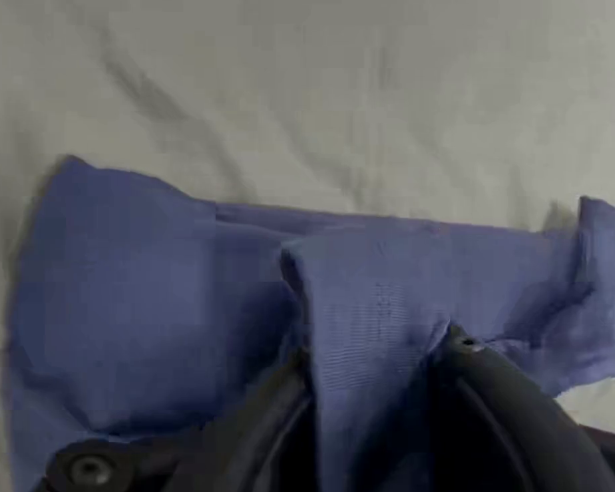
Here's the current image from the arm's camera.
Q: From the camera, how far is the point at 507,87?
A: 0.217 m
Q: Check which of the point at 426,470 and the point at 157,242 is farther from the camera.
A: the point at 157,242
Q: The point at 170,388 is how far from the camera?
A: 0.108 m
Q: I'd like the distance from the camera to the point at 59,142.
A: 0.110 m
Q: Estimate the distance between the camera and the point at 82,314.
A: 0.096 m
Q: Work out how far the point at 276,167 is from the camera's viewpoint.
A: 0.144 m
Q: What's the distance between the point at 276,167 and the point at 59,142?
A: 0.080 m
